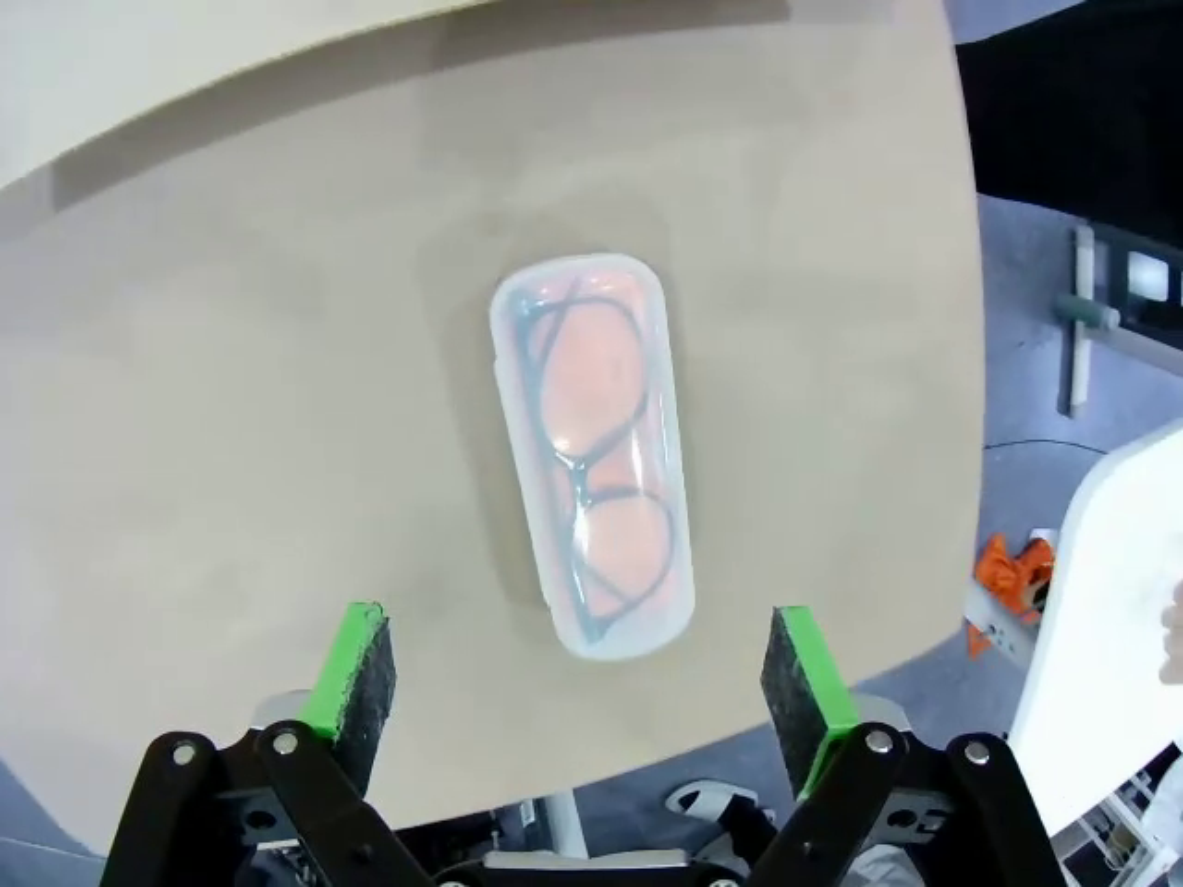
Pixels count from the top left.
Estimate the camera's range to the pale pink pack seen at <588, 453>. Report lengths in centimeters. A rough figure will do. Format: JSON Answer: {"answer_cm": 27}
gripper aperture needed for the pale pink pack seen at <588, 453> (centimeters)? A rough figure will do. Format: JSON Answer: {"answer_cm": 7}
